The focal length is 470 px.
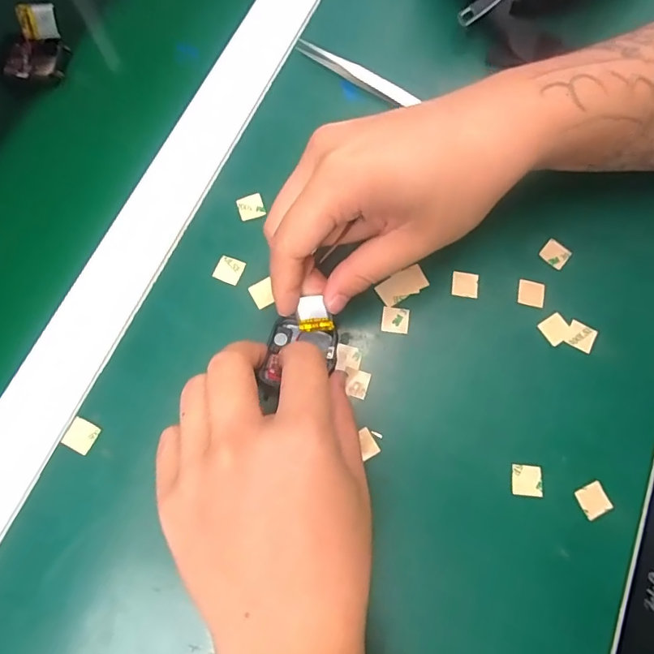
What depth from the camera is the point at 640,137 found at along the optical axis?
0.784 ft

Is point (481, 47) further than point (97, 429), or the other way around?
point (481, 47)

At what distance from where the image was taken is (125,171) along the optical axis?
383mm

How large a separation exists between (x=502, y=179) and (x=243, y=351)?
140 millimetres

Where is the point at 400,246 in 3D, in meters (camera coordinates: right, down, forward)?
(0.035, -0.038, 0.222)

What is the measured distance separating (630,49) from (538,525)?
24.2cm

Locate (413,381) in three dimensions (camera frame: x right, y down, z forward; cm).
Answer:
(4.9, 3.1, 26.6)

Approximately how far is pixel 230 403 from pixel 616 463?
212 mm

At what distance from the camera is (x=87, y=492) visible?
24.4 centimetres

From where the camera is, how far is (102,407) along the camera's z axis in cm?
25.5

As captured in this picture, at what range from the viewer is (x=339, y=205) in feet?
0.652

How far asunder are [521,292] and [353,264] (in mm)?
115

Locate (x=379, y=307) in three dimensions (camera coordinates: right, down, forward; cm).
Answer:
(3.1, -1.2, 27.7)

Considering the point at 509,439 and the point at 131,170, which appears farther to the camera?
the point at 131,170

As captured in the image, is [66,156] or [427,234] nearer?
[427,234]

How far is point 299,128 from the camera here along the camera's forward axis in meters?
0.311

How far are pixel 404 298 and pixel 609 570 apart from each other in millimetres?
174

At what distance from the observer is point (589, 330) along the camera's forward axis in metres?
0.275

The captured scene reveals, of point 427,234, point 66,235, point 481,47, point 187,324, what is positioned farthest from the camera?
point 66,235

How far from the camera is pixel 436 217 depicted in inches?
8.37

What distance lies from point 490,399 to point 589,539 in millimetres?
84

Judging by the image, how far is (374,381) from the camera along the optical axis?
0.264 m

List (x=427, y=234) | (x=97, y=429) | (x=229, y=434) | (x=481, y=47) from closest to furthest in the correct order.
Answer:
(x=229, y=434), (x=427, y=234), (x=97, y=429), (x=481, y=47)
